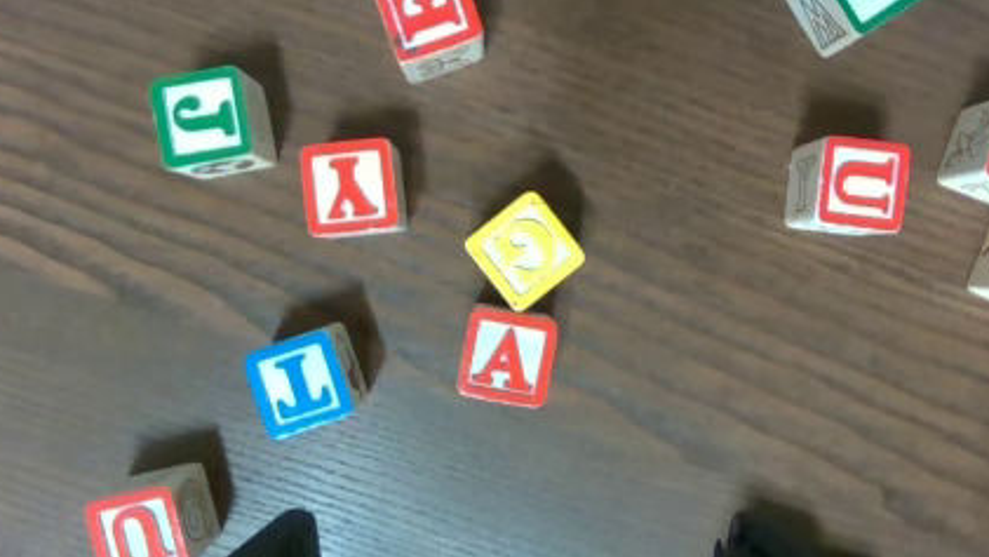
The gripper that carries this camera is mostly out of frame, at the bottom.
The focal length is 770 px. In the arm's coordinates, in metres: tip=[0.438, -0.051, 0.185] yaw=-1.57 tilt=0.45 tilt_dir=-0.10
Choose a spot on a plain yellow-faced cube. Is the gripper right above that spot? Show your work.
Plain yellow-faced cube: at (522, 247)
Going straight down, the gripper lands at: (487, 381)
Offset right in the picture ≈ 0.011 m
Offset up in the picture ≈ 0.045 m
Picture right, in the arm's axes = (cos(yaw), sin(yaw)) = (cos(-1.57), sin(-1.57)) = (0.001, -1.000)
Picture up, in the arm's axes = (-sin(yaw), cos(yaw)) = (1.000, 0.001)
Move = offset right × picture right + offset up × picture up = 0.011 × (0.001, -1.000) + 0.045 × (1.000, 0.001) = (0.045, -0.011) m
New position = tip + move = (0.438, -0.051) + (0.045, -0.011) = (0.483, -0.062) m
Distance to move = √(0.045² + (-0.011)²) = 0.046 m
Lined up (within 0.02 m)? 0.046 ≥ 0.02, so no
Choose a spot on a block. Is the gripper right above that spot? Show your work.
Block: at (214, 130)
Going straight down, the gripper lands at: (487, 381)
Offset right in the picture ≈ -0.091 m
Offset up in the picture ≈ 0.082 m
Picture right, in the arm's axes = (cos(yaw), sin(yaw)) = (cos(-1.57), sin(-1.57)) = (0.001, -1.000)
Picture up, in the arm's axes = (-sin(yaw), cos(yaw)) = (1.000, 0.001)
Move = offset right × picture right + offset up × picture up = -0.091 × (0.001, -1.000) + 0.082 × (1.000, 0.001) = (0.082, 0.091) m
New position = tip + move = (0.438, -0.051) + (0.082, 0.091) = (0.520, 0.040) m
Distance to move = √(0.082² + 0.091²) = 0.122 m
Lined up (within 0.02 m)? 0.122 ≥ 0.02, so no
